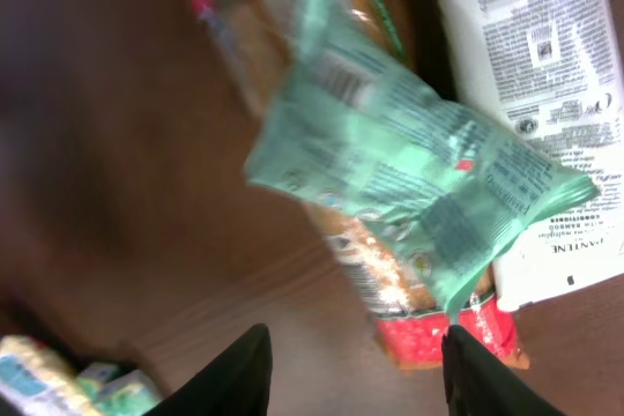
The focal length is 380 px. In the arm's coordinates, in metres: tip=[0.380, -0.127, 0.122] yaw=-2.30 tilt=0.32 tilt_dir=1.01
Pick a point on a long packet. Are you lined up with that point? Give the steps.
Long packet: at (377, 150)
Spot straight below the gripper: (409, 216)
Offset right in the picture ≈ -0.013 m
Offset up in the picture ≈ 0.027 m
Picture right, in the arm's axes = (cos(yaw), sin(yaw)) = (cos(-2.30), sin(-2.30)) = (-0.666, -0.746)
Picture up, in the arm's axes = (-sin(yaw), cos(yaw)) = (0.746, -0.666)
Move = offset right * picture right + offset up * picture up = -0.013 * (-0.666, -0.746) + 0.027 * (0.746, -0.666) = (0.029, -0.008) m
New position = tip + move = (0.380, -0.127) + (0.029, -0.008) = (0.409, -0.135) m
Length of the move = sqrt(0.029^2 + (-0.008)^2) = 0.030 m
Lined up (within 0.02 m)? 0.030 >= 0.02, so no
